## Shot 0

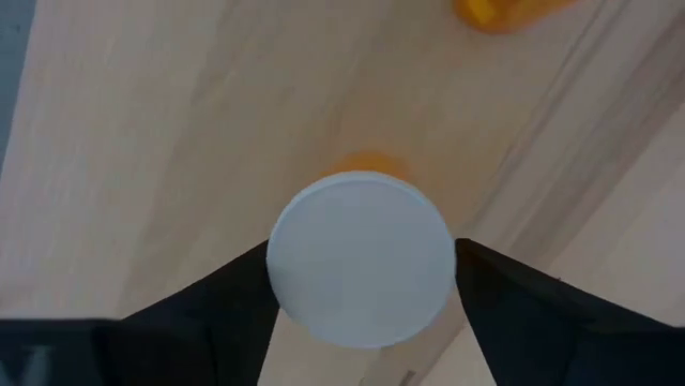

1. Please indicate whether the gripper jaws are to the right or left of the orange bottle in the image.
left
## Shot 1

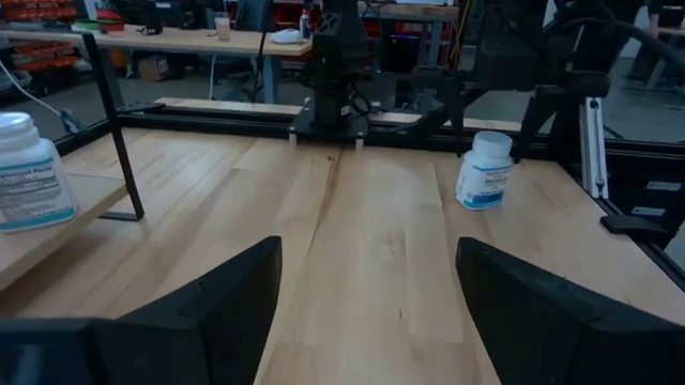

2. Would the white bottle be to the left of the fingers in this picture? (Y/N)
Y
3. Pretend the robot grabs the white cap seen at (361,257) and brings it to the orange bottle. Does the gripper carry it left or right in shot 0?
right
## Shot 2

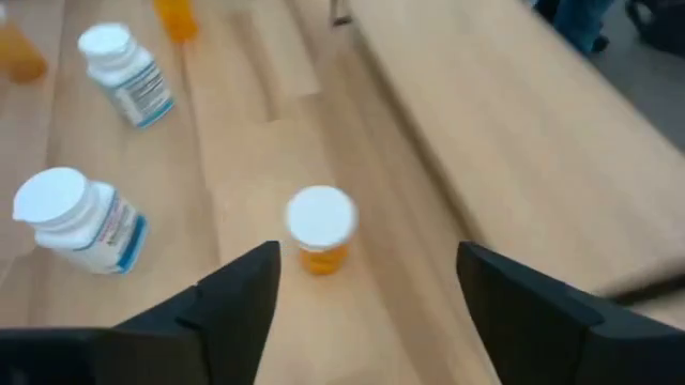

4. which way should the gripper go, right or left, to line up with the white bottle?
left
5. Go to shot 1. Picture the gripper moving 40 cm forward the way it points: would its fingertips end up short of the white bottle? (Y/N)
N
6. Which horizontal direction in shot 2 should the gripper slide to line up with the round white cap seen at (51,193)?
left
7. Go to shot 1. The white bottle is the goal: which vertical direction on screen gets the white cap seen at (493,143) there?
down
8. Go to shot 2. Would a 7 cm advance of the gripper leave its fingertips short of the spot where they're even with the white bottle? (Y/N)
Y
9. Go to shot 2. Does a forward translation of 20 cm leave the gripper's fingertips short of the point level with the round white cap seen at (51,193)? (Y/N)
N
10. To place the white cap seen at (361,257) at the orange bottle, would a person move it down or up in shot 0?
up
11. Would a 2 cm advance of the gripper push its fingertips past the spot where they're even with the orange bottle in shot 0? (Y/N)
N
